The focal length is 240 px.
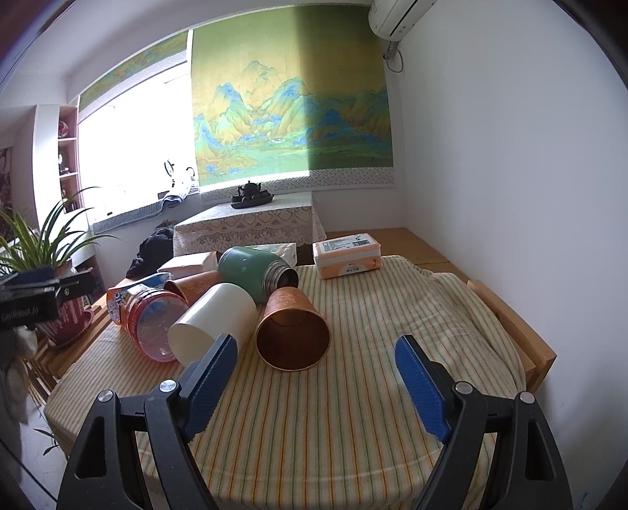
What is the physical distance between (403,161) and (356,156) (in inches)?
14.29

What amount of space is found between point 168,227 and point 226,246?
0.738 m

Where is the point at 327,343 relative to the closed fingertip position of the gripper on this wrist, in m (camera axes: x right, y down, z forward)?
(0.011, 0.034, 0.100)

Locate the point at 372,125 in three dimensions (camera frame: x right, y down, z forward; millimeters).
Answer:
(411, -1050, 1470)

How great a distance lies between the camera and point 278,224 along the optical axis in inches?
41.58

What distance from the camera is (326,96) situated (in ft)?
4.495

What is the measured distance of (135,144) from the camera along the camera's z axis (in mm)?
1850

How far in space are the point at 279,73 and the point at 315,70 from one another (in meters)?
0.256

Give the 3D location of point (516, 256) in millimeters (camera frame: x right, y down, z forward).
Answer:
(730, -55, 653)

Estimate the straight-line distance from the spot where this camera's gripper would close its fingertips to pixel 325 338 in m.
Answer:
0.108

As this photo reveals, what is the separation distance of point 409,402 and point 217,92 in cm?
198.2

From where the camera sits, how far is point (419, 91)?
106.4 centimetres

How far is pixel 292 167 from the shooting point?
5.242ft

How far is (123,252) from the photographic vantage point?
177.0cm

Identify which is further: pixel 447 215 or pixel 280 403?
pixel 447 215

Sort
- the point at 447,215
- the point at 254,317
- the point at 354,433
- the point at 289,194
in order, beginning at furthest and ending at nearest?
1. the point at 289,194
2. the point at 447,215
3. the point at 254,317
4. the point at 354,433

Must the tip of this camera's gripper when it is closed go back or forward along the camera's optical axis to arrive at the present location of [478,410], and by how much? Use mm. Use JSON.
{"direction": "back", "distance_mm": 76}

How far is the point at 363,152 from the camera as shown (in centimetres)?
155.9

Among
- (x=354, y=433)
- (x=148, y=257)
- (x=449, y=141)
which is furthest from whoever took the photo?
(x=148, y=257)

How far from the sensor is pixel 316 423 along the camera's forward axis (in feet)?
0.568

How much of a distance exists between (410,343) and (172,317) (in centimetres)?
24.3

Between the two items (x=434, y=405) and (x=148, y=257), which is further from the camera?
(x=148, y=257)

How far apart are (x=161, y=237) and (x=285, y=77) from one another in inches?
54.07

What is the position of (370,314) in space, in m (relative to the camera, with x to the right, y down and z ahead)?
(0.073, 0.055, 0.310)

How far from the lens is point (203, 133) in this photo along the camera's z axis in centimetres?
144.0

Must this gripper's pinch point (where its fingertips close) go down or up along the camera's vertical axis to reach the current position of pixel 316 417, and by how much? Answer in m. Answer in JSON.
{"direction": "down", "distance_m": 0.087}

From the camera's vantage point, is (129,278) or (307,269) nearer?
(307,269)
